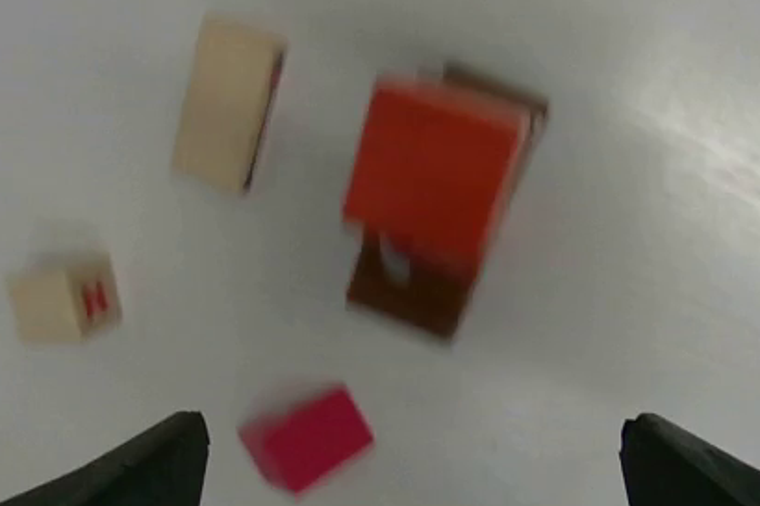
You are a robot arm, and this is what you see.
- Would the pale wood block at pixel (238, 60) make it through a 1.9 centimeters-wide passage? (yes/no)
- No
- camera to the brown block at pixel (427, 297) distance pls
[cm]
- Approx. 17.7 centimeters
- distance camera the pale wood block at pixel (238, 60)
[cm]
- Approx. 26.2 centimeters
